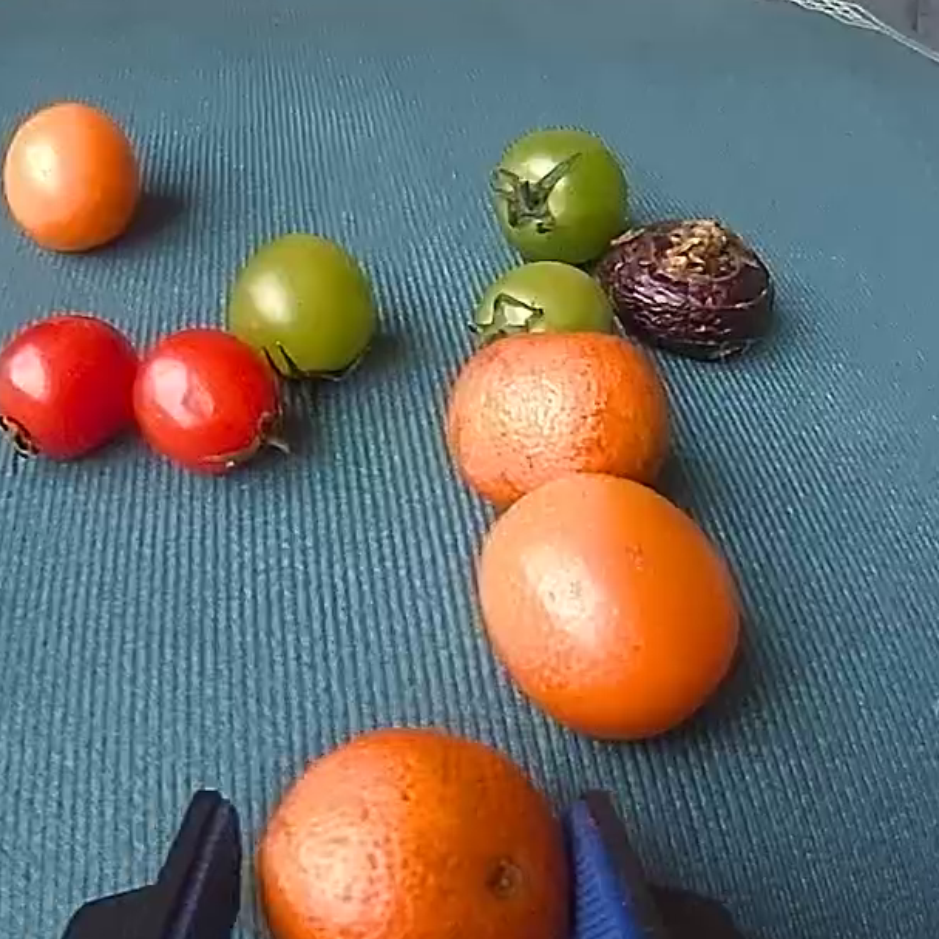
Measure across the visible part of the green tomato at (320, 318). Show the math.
True size ~ 3.1 cm
Endpoints: (247, 257), (364, 355)
Apparent size = sqrt((364 - 247)**2 + (355 - 257)**2) = 153 px
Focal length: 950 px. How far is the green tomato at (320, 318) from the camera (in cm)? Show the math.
Distance from the camera = focal length * true size / apparent size = 950 * 3.1 / 153 = 19.2 cm
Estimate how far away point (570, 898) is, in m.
0.111
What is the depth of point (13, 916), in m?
0.123
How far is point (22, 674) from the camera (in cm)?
14.8
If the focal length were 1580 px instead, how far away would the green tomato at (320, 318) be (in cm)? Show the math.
Distance from the camera = focal length * true size / apparent size = 1580 * 3.1 / 153 = 32.0 cm
